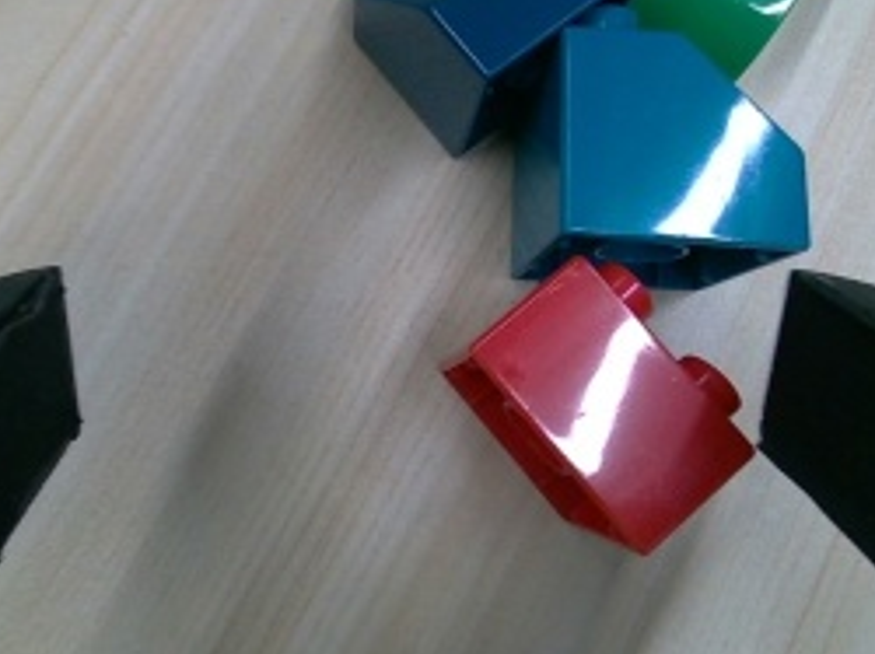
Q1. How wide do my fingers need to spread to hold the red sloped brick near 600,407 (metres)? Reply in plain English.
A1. Best guess: 0.032 m.

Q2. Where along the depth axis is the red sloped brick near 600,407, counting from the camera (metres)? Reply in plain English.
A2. Its depth is about 0.092 m.

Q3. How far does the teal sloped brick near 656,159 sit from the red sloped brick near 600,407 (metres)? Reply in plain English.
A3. Just about 0.033 m.

